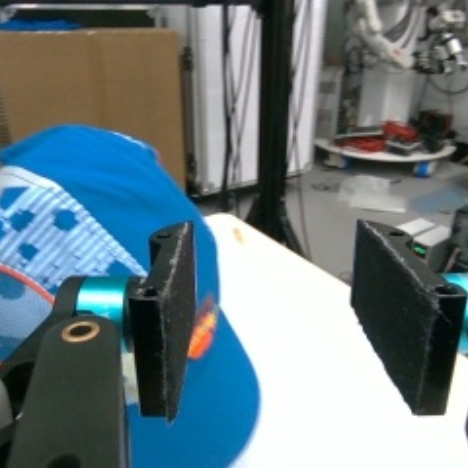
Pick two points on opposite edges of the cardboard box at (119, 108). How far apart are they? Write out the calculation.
Physical size ≈ 71.6 cm
Opposite edges: (4, 108), (182, 108)
Size in the image = 182 - 4 = 178 px
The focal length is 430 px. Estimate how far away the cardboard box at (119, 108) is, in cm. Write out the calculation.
Distance = focal length · physical size / size in the image = 430 · 71.6 / 178 = 173.0 cm
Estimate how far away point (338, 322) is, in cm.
47.8
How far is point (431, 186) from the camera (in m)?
2.57
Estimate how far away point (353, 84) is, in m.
2.96
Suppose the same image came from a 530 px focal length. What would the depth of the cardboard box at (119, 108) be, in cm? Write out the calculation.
Distance = focal length · physical size / size in the image = 530 · 71.6 / 178 = 213.2 cm
